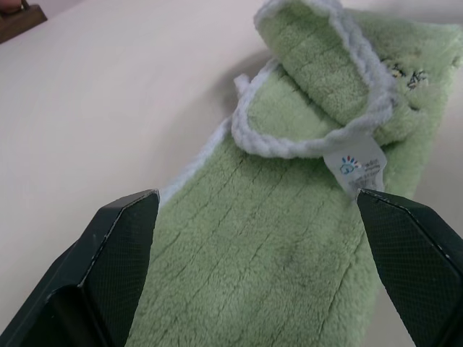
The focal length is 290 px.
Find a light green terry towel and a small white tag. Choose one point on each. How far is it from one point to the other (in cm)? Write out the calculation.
Light green terry towel: pixel (262, 260), depth ≈ 12.4 cm
Small white tag: pixel (357, 165), depth ≈ 13.5 cm
Gap across the image ≈ 6.2 cm
Depth gap = 13.5 - 12.4 = 1.1 cm
Straight-line distance = √(gap across the image² + depth gap²) = √(6.2² + 1.1²) = 6.3 cm
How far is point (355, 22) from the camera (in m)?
0.161
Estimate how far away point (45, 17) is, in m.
0.390
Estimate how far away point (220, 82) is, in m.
0.222
